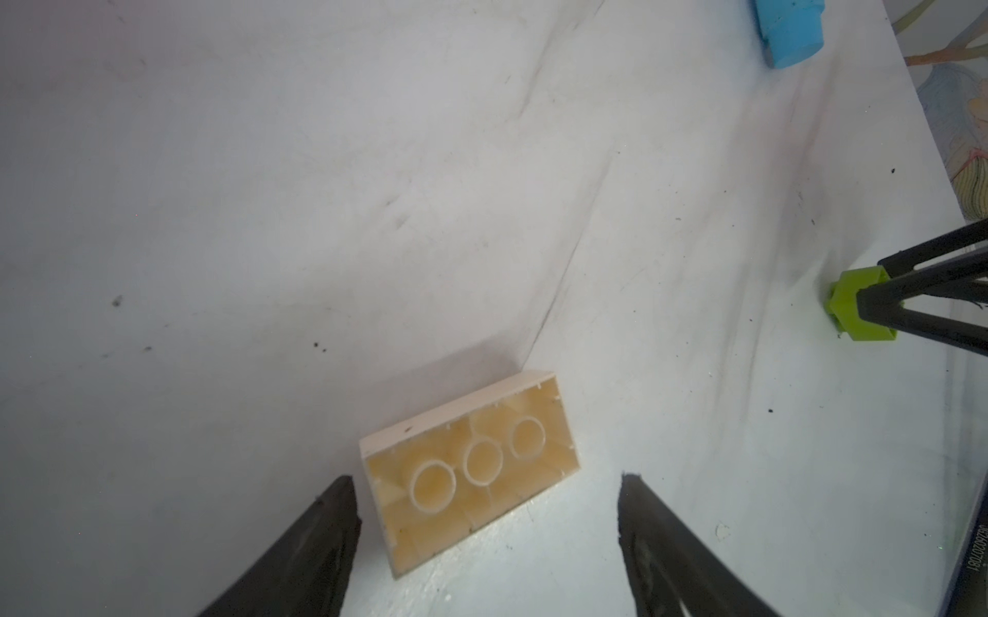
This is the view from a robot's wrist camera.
- Relative to the gripper, where exactly is the blue cylinder: left/right, above/below, ahead/behind, in cm? Round it.
- The fingertips need to go 19 cm to the right, 14 cm up and 21 cm forward.
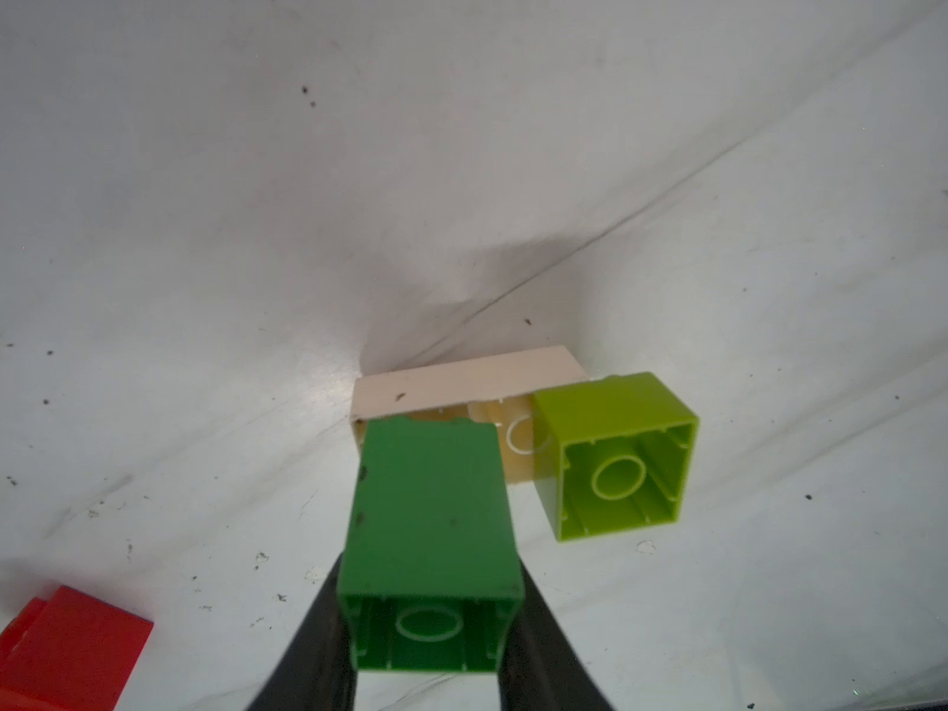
- Relative to the gripper, where exactly is the lime-green plastic cube at pixel (615, 428): left/right, above/below, ahead/behind, in cm? Round it.
- The fingertips need to go 4 cm to the right, 3 cm up and 1 cm forward.
